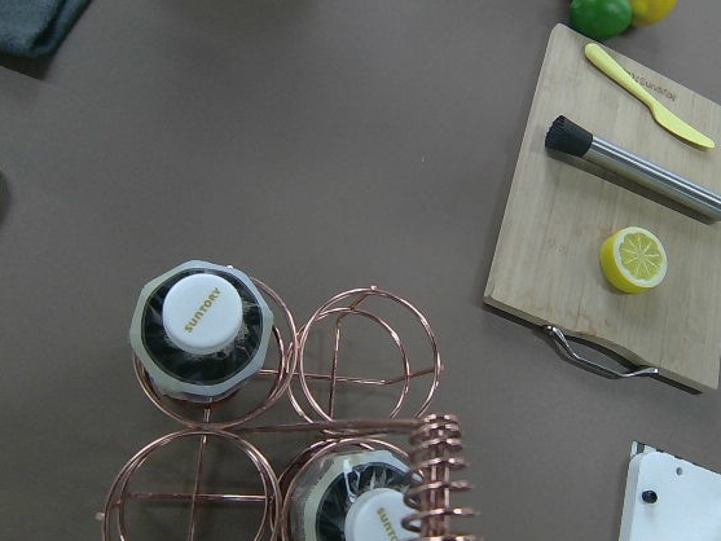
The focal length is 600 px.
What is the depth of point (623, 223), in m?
0.58
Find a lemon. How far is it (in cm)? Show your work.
Pixel: (632, 255)
Edges: (619, 231), (648, 289)
Span in the image = √((648 - 619)² + (289 - 231)²) = 65 px
True span ≈ 5.8 cm
Depth = focal length · true span / span in the image = 600 · 5.8 / 65 = 53.5 cm
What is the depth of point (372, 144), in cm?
54.6
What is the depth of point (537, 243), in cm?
54.9
